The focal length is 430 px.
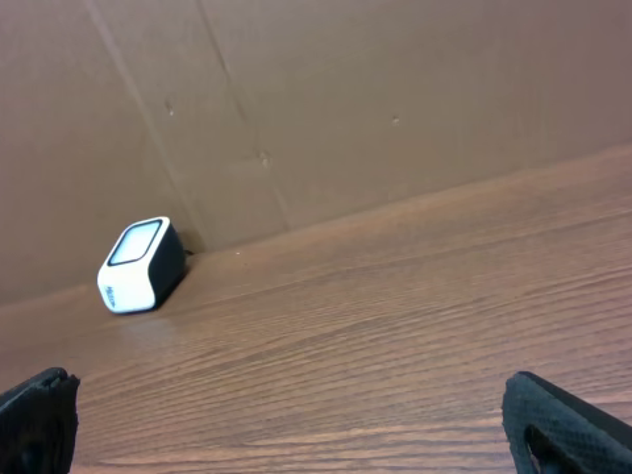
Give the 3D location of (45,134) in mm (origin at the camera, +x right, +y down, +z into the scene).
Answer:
(-420, -158, 642)

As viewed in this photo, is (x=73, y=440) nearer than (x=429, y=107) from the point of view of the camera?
Yes

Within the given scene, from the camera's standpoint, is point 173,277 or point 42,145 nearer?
point 173,277

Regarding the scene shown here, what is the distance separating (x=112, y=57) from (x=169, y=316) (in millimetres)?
361

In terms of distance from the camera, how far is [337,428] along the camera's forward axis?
31.0cm

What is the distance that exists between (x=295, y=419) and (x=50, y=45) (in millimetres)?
591

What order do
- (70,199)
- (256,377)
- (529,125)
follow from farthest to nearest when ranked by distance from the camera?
1. (70,199)
2. (529,125)
3. (256,377)

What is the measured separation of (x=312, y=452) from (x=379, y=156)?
1.337 ft

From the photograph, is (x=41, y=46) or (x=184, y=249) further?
(x=184, y=249)

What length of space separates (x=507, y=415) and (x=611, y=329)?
0.890ft

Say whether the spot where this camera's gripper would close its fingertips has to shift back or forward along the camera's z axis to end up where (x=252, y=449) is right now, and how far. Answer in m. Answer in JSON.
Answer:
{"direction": "forward", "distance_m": 0.222}

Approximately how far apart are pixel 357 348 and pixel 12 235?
2.306ft

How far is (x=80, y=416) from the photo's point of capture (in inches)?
16.46

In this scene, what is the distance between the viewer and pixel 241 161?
24.52 inches

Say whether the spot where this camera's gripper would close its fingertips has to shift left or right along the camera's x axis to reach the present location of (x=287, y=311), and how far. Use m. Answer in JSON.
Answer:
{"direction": "left", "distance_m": 0.027}

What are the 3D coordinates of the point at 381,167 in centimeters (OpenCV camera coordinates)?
(9.1, -9.7, 60.5)

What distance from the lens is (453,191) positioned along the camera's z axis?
592mm

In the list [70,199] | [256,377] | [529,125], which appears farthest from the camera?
[70,199]

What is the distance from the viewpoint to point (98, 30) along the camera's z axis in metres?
0.56

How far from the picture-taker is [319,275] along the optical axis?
1.675ft

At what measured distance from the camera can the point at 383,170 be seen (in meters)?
0.60

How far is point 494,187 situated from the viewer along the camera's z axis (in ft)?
1.85

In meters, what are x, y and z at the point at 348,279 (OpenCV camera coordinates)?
(0.036, 0.048, 0.481)

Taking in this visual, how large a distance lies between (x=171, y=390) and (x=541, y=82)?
1.811 feet

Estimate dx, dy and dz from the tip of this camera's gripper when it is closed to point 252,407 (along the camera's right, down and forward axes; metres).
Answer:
(-0.050, 0.108, 0.260)

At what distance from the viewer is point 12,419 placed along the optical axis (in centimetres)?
6.9

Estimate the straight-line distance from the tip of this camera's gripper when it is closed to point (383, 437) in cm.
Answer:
22.7
